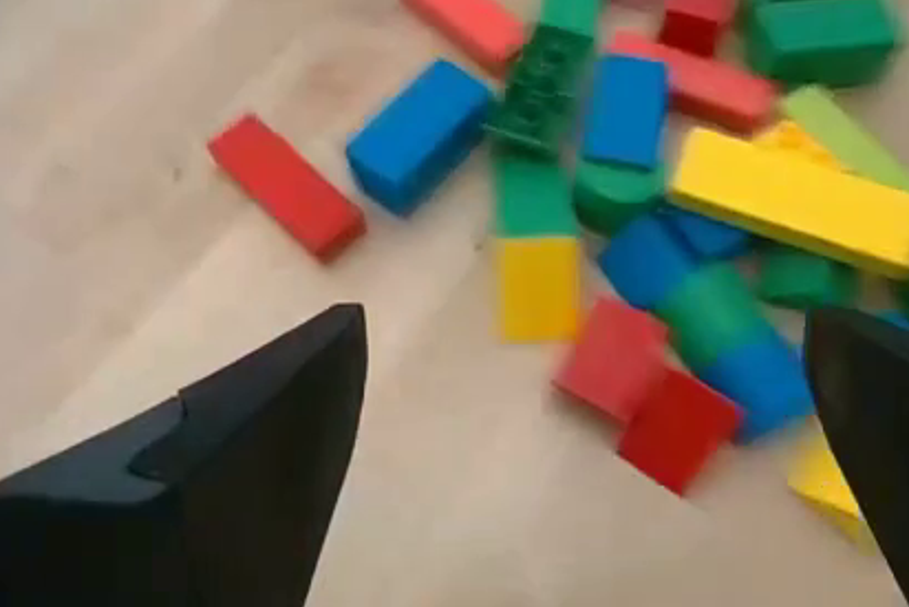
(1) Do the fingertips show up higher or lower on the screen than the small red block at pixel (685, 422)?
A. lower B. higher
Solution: B. higher
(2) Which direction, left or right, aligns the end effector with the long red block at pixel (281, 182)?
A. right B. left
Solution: B. left
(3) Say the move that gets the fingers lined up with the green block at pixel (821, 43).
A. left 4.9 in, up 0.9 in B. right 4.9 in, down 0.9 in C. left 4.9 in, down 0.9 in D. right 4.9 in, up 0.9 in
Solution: D. right 4.9 in, up 0.9 in
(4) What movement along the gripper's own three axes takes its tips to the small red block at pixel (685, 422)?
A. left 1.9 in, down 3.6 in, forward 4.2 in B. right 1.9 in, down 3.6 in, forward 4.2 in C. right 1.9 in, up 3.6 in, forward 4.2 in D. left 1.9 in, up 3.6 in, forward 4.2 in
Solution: B. right 1.9 in, down 3.6 in, forward 4.2 in
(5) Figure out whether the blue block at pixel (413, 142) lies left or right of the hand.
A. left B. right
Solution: A. left
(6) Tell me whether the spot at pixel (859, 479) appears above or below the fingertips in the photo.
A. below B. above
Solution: A. below
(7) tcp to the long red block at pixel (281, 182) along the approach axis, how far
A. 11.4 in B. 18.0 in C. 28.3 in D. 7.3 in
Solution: D. 7.3 in
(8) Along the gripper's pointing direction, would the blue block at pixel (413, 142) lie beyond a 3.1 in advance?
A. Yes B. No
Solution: A. Yes
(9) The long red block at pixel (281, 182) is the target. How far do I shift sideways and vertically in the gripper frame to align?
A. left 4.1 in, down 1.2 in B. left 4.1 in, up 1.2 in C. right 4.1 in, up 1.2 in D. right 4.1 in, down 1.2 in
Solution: A. left 4.1 in, down 1.2 in
